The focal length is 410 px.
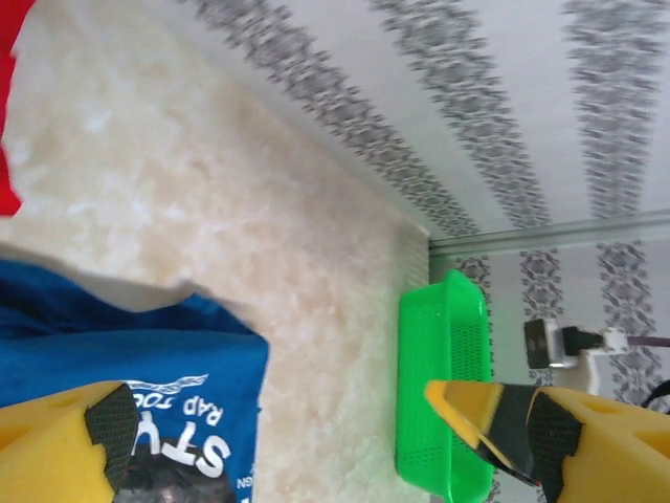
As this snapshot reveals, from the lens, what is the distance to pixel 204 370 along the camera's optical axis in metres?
0.312

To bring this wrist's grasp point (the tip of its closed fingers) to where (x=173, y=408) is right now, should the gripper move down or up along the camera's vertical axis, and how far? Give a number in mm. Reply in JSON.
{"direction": "down", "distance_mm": 79}

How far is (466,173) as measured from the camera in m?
0.617

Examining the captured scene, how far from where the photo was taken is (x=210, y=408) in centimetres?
32.8

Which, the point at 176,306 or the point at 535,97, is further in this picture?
the point at 535,97

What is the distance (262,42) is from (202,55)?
6.3 centimetres

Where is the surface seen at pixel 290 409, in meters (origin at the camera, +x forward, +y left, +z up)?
(0.456, 0.042, -0.171)

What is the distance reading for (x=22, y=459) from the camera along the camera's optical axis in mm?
62

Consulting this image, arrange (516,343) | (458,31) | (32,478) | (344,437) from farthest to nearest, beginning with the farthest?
1. (516,343)
2. (344,437)
3. (458,31)
4. (32,478)

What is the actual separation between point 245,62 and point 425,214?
18.65 inches

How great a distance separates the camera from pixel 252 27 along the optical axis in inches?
14.44

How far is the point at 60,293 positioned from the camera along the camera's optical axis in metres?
0.259

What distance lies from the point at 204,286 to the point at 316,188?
228mm

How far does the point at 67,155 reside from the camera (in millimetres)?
288

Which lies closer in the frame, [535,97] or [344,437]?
[535,97]

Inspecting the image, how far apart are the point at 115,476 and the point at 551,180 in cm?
68.2

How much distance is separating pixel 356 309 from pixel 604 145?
39.2cm

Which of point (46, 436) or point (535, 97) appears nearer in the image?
point (46, 436)

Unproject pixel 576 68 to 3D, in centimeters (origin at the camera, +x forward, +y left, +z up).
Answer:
(39.9, -24.3, 18.2)

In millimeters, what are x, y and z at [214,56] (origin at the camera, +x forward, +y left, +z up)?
(400, 112, 194)

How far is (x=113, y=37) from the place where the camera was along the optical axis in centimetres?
32.6

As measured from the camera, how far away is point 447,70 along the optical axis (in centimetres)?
41.0

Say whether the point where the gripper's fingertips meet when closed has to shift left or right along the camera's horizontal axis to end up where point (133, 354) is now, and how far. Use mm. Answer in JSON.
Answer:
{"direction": "left", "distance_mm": 121}

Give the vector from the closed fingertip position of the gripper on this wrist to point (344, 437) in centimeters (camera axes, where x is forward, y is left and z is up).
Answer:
(44.5, -2.1, -20.5)

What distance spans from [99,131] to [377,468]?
21.99 inches

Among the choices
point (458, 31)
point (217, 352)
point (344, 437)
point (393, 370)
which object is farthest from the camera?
point (393, 370)

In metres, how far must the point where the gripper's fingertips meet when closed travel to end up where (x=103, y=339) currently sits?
0.205
